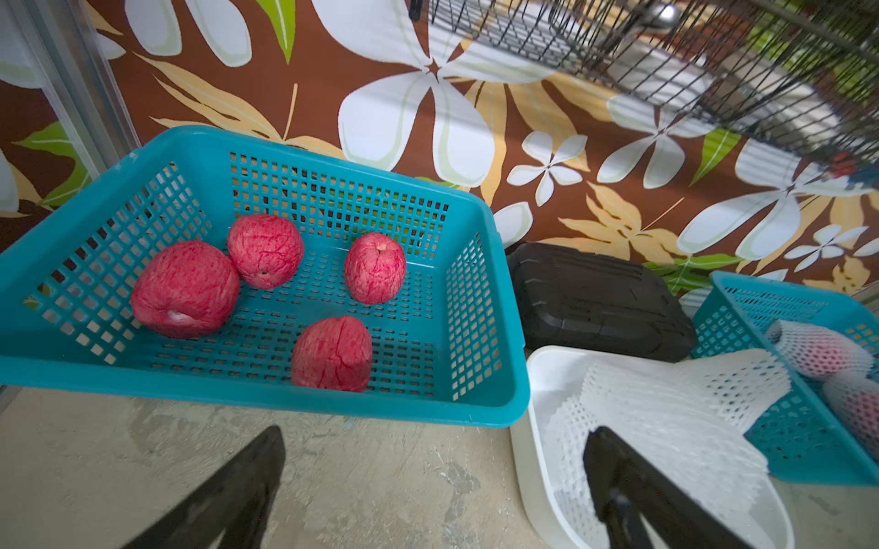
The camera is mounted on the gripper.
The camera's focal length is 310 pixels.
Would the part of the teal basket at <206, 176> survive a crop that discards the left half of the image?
no

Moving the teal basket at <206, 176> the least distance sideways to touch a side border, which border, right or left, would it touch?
left

